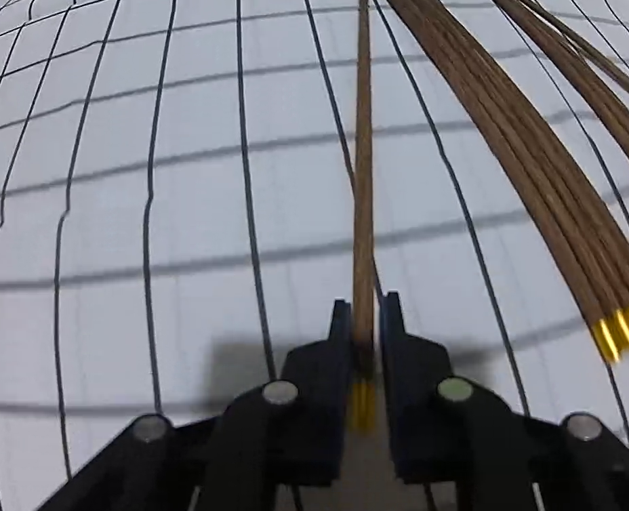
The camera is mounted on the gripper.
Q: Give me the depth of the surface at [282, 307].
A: 0.137 m
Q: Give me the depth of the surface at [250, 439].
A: 0.068 m
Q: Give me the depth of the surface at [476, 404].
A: 0.072 m
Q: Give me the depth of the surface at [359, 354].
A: 0.128 m
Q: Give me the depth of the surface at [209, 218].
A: 0.150 m
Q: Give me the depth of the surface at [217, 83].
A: 0.178 m
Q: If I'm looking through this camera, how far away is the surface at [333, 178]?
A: 0.156 m
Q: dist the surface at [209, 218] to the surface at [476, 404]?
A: 0.112 m
